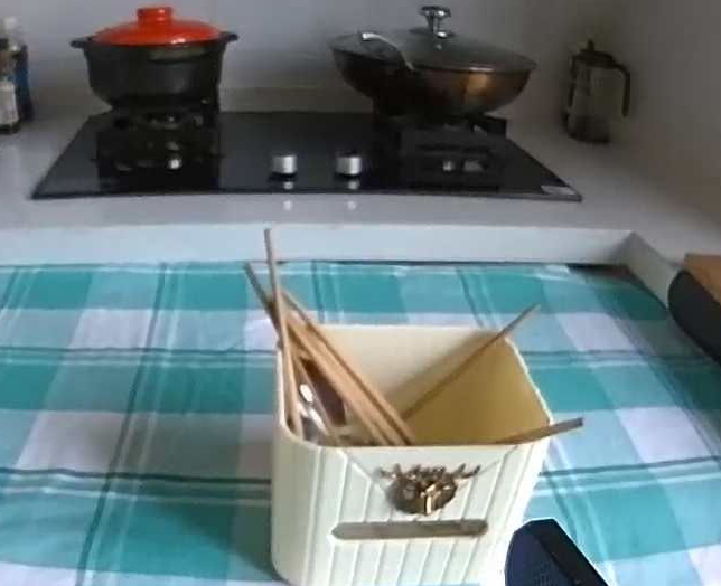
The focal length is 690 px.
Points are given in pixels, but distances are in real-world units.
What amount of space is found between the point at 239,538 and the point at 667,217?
78.3cm

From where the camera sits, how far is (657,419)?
61.6cm

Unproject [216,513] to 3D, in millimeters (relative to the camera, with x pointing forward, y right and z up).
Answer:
(471, -100, -159)

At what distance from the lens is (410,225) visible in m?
0.82

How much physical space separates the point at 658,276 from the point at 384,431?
52.3 cm

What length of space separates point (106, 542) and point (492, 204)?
0.66 metres

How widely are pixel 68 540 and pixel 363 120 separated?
38.07 inches

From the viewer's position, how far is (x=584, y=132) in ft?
4.29

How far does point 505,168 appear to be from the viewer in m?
1.05

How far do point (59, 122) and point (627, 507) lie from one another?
3.604 ft

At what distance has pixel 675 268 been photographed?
78.8 cm

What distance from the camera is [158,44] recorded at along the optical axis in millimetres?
888

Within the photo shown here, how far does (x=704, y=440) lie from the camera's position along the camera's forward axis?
1.947 ft

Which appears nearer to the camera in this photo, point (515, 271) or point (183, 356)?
point (183, 356)

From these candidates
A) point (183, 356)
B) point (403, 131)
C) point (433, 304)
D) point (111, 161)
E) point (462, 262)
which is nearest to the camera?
point (183, 356)

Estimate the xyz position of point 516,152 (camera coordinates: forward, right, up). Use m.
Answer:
(1.124, 0.266, 0.232)

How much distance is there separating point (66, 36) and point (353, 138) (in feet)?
1.90

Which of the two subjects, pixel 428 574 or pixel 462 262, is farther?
pixel 462 262

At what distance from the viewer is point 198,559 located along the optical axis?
430 millimetres

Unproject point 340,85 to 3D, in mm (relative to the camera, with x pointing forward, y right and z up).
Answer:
(1304, -28, 401)

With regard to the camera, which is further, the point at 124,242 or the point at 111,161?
the point at 111,161

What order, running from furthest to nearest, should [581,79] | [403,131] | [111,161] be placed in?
[581,79], [403,131], [111,161]

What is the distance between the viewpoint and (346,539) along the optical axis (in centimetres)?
40.0
